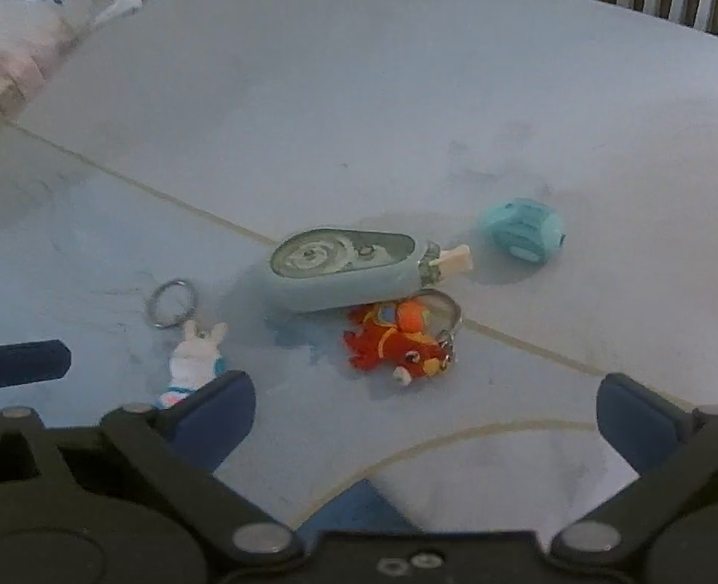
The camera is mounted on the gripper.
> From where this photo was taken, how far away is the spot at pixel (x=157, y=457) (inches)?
3 inches.
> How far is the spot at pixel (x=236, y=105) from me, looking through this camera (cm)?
38 centimeters.
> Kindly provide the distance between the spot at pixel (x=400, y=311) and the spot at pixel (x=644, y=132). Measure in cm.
19 centimeters.
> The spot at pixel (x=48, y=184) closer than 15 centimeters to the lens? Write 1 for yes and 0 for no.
0
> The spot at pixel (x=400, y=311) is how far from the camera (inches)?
10 inches.
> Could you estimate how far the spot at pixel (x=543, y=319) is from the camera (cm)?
25 centimeters.
